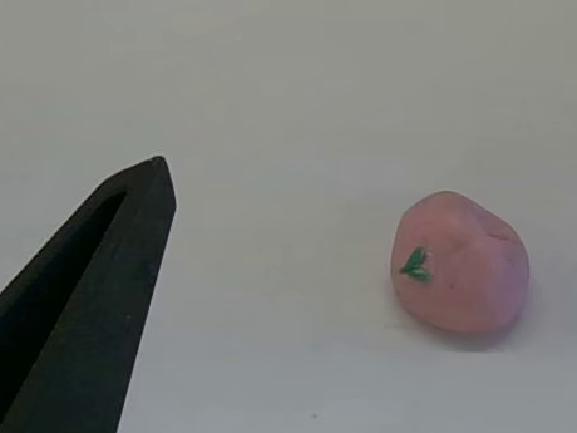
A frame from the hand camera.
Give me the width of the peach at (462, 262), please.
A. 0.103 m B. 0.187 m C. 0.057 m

C

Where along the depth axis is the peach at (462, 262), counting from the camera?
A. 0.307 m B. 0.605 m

A

